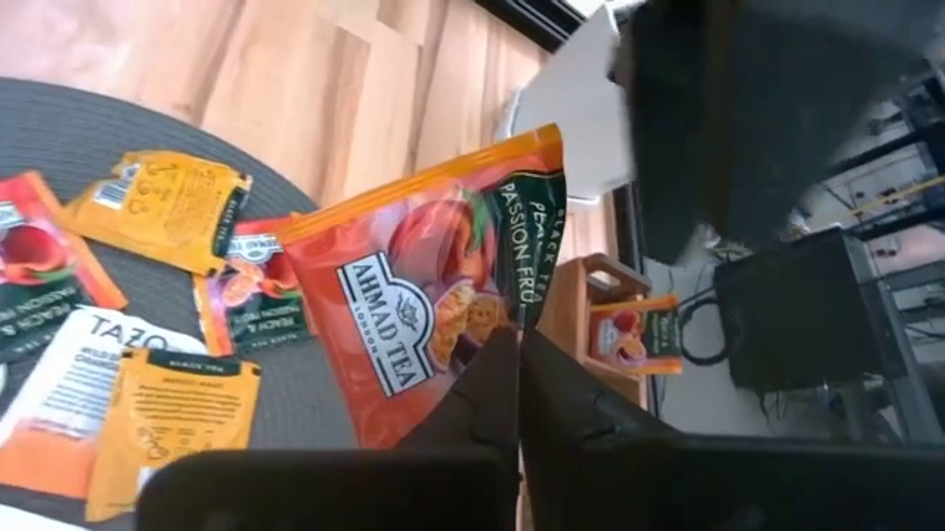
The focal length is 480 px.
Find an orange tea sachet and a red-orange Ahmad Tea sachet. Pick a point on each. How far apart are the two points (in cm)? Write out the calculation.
Orange tea sachet: pixel (247, 297), depth ≈ 26.5 cm
Red-orange Ahmad Tea sachet: pixel (418, 260), depth ≈ 11.3 cm
Gap across the image ≈ 11.3 cm
Depth gap = 26.5 − 11.3 = 15.2 cm
Straight-line distance = √(gap across the image² + depth gap²) = √(11.3² + 15.2²) = 18.9 cm
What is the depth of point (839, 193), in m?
2.825
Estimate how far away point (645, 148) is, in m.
0.133
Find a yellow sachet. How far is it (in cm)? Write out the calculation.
Location: (158, 211)
Opposite edges: (139, 252), (172, 152)
Span in the image = √((172 − 139)² + (252 − 152)²) = 105 px
Real span ≈ 5.7 cm
Distance = focal length × real span ÷ span in the image = 480 × 5.7 ÷ 105 = 26.1 cm
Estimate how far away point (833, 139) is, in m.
0.079
